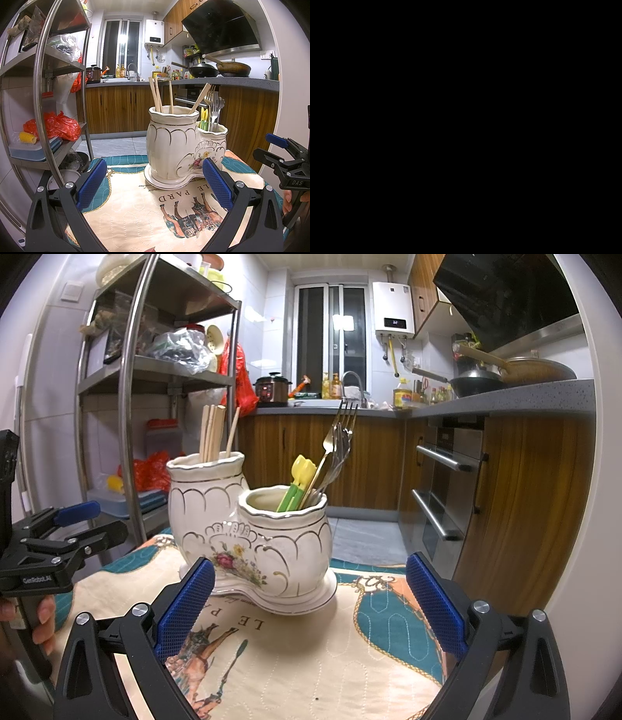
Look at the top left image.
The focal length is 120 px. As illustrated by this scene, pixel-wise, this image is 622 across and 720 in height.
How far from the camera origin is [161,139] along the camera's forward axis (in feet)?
0.572

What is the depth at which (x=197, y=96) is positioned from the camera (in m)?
0.853

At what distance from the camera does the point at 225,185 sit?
6.4 centimetres

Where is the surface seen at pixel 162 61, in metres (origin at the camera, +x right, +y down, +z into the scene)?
(0.172, -1.211, 1.977)

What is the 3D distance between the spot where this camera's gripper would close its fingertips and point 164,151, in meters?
0.047

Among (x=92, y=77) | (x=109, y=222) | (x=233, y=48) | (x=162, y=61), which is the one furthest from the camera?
(x=162, y=61)

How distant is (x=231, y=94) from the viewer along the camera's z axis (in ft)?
1.731

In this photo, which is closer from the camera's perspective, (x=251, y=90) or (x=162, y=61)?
(x=251, y=90)

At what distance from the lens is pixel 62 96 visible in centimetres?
75.8

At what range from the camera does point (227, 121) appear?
580 millimetres

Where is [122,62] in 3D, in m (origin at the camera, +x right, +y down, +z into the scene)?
(-0.584, -1.203, 1.948)

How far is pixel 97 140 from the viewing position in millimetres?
1557

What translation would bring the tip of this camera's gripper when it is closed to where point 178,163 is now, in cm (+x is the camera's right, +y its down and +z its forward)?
(3.9, 2.3, 4.7)

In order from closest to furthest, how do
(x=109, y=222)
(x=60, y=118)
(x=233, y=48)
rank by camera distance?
1. (x=109, y=222)
2. (x=60, y=118)
3. (x=233, y=48)

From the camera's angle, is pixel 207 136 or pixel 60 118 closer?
pixel 207 136

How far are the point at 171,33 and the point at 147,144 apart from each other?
198.4cm

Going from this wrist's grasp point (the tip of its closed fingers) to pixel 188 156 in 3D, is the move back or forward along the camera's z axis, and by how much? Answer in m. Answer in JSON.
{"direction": "forward", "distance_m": 0.048}

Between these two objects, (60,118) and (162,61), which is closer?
(60,118)

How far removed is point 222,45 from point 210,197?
1.427 m

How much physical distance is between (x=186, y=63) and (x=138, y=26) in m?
1.307

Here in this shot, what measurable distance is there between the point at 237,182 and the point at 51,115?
703 millimetres

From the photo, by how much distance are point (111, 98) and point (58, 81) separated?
2.736ft

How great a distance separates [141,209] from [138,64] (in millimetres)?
2233

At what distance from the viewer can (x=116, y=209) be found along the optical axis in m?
0.160

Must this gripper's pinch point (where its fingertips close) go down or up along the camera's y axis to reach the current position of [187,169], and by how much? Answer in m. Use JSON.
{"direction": "down", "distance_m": 0.040}

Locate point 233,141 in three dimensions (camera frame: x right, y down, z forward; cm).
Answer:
(43.5, 8.0, 54.4)

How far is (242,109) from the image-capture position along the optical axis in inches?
18.57
